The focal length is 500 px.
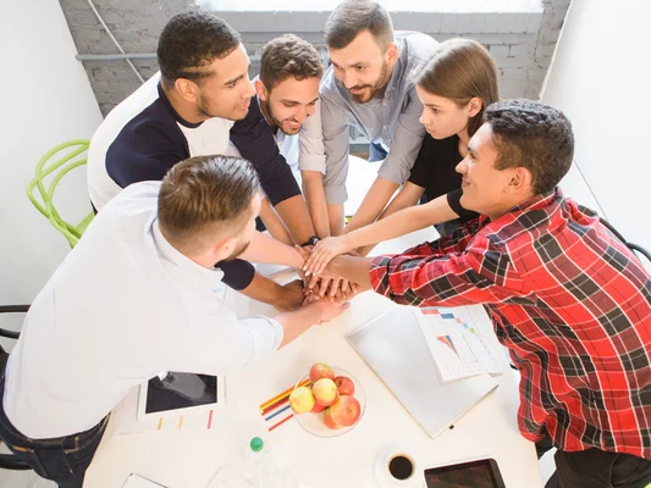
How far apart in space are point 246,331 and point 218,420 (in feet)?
0.83

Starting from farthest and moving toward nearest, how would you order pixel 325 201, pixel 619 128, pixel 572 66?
pixel 572 66 → pixel 619 128 → pixel 325 201

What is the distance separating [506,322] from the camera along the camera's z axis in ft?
4.43

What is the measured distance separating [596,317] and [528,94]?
2.64 meters

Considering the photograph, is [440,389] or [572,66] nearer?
[440,389]

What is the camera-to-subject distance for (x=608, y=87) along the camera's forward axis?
2.61 metres

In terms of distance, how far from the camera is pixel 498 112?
1256mm

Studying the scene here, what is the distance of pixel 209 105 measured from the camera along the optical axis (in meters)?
1.60

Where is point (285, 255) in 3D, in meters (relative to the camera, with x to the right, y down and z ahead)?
(-0.14, 0.04, 1.73)

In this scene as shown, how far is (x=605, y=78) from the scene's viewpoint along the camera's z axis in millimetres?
2652

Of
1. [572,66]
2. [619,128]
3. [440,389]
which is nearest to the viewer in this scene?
[440,389]

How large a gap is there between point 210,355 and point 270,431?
28 cm

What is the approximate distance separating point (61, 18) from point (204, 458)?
261cm

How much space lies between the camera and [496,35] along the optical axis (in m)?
3.02

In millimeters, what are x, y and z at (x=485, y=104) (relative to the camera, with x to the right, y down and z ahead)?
(510, -445, 1586)

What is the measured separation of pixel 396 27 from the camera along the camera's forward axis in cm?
290

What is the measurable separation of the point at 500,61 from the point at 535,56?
0.77 feet

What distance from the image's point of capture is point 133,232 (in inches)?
46.9

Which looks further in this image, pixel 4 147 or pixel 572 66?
pixel 572 66

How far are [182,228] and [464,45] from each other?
1.03 meters

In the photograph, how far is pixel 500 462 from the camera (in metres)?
1.24

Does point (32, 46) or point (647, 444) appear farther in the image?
point (32, 46)

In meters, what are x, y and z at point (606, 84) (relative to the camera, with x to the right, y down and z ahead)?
(1.50, -0.85, 2.64)
